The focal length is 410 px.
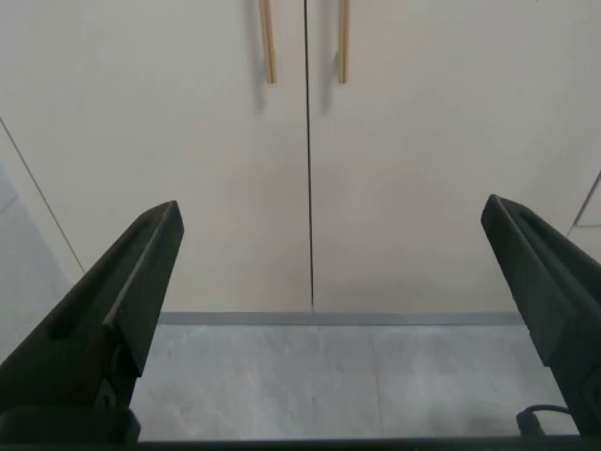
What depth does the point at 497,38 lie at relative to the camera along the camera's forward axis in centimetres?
43.7

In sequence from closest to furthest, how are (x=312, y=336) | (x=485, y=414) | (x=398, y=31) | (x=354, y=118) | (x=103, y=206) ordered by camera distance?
(x=398, y=31), (x=354, y=118), (x=103, y=206), (x=485, y=414), (x=312, y=336)

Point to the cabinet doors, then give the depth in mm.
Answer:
(406, 163), 540 mm

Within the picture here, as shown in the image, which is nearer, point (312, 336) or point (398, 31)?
point (398, 31)

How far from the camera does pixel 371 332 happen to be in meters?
0.816

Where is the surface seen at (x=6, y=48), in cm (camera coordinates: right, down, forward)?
(-31.8, -19.2, 44.5)

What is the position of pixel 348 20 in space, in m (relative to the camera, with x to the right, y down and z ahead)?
(0.049, -0.208, 0.417)

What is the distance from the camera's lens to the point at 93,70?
1.511 feet

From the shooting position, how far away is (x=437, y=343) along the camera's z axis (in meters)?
0.793

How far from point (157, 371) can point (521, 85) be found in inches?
28.96

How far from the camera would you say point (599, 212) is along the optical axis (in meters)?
0.592

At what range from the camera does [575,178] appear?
0.554 metres

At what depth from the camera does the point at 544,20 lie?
16.73 inches

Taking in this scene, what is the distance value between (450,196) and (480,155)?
0.228 ft

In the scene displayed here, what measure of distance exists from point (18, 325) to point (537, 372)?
0.862 m

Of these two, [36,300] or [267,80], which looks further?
[36,300]

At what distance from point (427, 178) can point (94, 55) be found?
1.409ft

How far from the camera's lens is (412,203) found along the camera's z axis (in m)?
0.584
